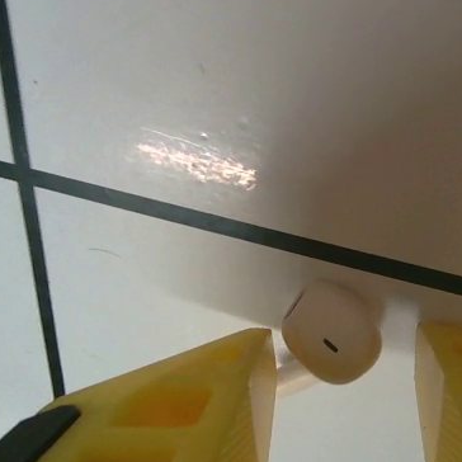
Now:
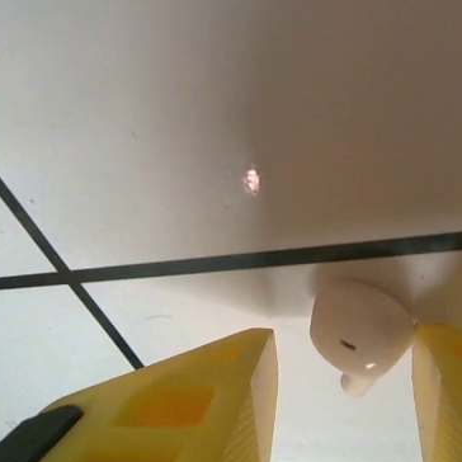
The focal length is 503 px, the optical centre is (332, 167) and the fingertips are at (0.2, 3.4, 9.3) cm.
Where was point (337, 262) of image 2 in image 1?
[325, 262]
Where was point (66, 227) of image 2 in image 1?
[57, 123]
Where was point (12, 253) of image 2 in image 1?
out of view
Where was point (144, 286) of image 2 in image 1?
[108, 215]
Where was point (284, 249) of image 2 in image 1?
[284, 232]
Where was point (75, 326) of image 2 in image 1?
out of view
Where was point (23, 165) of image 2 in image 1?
[50, 43]
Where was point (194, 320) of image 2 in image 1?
[146, 269]
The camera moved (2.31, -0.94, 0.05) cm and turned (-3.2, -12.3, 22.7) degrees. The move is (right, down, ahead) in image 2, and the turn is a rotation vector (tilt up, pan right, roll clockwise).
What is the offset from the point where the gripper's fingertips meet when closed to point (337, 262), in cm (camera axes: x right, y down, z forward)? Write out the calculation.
Match in image 1: (325, 262)
Lens distortion: small
Without the rotation = (325, 262) rotated by (3.2, 12.3, -22.7) degrees = (464, 210)
Shift in x = 464 - 337 = 127 px
Pixels from centre = 464 - 332 = 132 px
Depth = (focal length × move right - pixels from centre × move ahead) / shift = (503 × 2.31 - 132 × 0.05) / 127 = (1161.93 - 6.6) / 127 = 1155.33 / 127 = 9.1 cm
Right of the camera = (x - centre x) × depth / focal length = (337 - 332) × 9.1 / 503 = 0.1 cm
Down from the camera = (y - centre y) × depth / focal length = (262 - 167) × 9.1 / 503 = 1.7 cm
From the fingertips = (right, down, depth) - fingertips = (0.1, 1.7, 9.1) - (0.2, 3.4, 9.3) = (-0.1, -1.7, -0.2) cm
If I closed now, would that point be between the fingertips? maybe
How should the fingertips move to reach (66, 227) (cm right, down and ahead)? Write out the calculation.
Match in image 1: (57, 123)
Lens distortion: small
Without the rotation = (57, 123) rotated by (3.2, 12.3, -22.7) degrees = (180, 181)
Shift in x = 180 - 66 = 114 px
Pixels from centre = 180 - 332 = -152 px
Depth = (focal length × move right - pixels from centre × move ahead) / shift = (503 × 2.31 - (-152) × 0.05) / 114 = (1161.93 - (-7.6)) / 114 = 1169.53 / 114 = 10.3 cm
Right of the camera = (x - centre x) × depth / focal length = (66 - 332) × 10.3 / 503 = -5.4 cm
Down from the camera = (y - centre y) × depth / focal length = (227 - 167) × 10.3 / 503 = 1.2 cm
From the fingertips = (right, down, depth) - fingertips = (-5.4, 1.2, 10.3) - (0.2, 3.4, 9.3) = (-5.6, -2.2, 1.0) cm
If I closed now, would that point be between the fingertips? no
